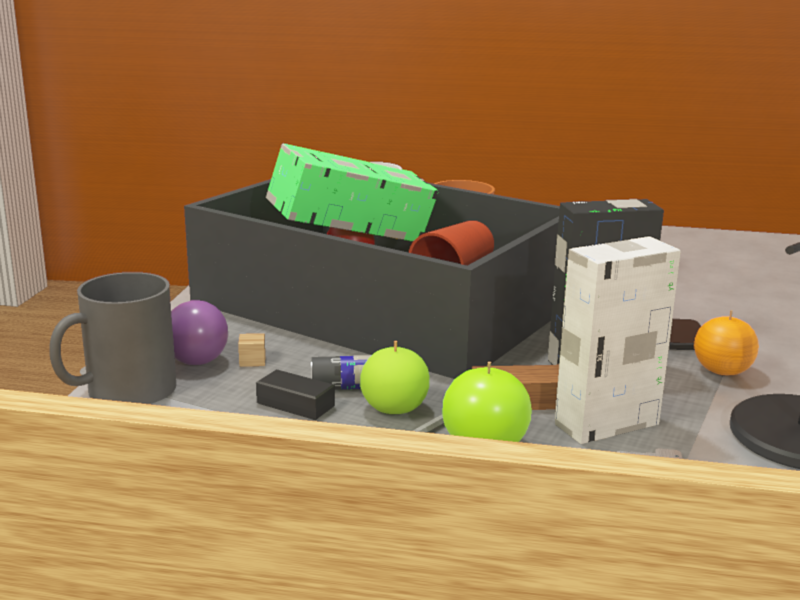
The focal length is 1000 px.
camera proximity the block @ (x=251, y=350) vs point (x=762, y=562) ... Point (x=762, y=562).
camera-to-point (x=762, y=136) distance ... 134.9 in.
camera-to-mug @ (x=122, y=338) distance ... 36.0 in.
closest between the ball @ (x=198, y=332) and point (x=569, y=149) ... The ball @ (x=198, y=332).
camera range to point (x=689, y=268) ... 52.9 in.
